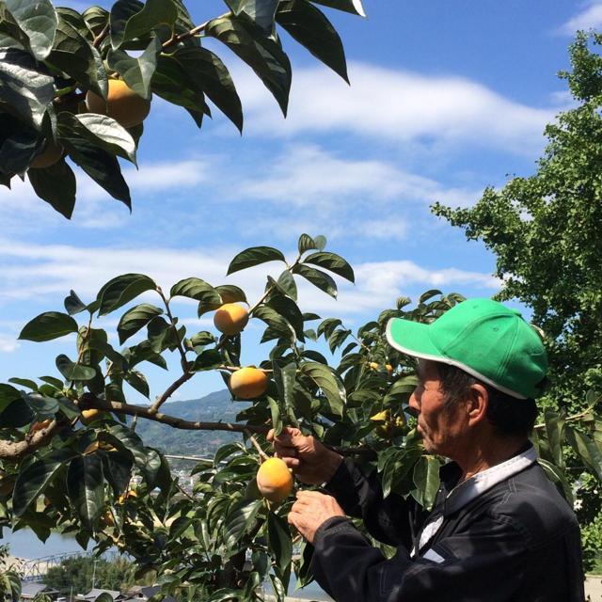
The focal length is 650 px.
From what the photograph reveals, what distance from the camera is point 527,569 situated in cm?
110

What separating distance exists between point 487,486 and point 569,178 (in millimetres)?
11785

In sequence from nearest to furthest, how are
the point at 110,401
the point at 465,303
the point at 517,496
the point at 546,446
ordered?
the point at 517,496, the point at 465,303, the point at 110,401, the point at 546,446

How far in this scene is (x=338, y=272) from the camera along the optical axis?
184cm

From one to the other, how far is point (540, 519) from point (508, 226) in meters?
12.4

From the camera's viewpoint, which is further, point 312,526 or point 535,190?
point 535,190

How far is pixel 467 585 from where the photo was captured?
42.8 inches

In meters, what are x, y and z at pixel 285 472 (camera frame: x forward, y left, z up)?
(1.60, 0.04, -0.42)

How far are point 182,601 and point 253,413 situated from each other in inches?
48.8

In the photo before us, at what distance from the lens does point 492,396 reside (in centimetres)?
133

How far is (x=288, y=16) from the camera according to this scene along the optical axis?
0.90 m

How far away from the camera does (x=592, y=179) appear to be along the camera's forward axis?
11547 millimetres

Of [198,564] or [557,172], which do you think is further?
[557,172]

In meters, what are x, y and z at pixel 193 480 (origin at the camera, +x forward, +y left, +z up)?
(3.66, 0.61, -1.02)

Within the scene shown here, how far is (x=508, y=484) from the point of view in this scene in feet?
4.04

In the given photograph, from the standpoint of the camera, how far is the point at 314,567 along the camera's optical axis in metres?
1.31

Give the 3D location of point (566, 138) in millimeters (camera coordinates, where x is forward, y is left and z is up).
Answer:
(12781, -5254, 3208)

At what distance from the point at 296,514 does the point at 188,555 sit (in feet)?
5.75

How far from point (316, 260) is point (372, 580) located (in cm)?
92

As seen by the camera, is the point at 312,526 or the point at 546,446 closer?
the point at 312,526

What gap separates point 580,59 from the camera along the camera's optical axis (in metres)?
13.3

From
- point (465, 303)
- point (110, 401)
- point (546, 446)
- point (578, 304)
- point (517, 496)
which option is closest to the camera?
point (517, 496)

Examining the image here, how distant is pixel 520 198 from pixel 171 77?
43.5 ft
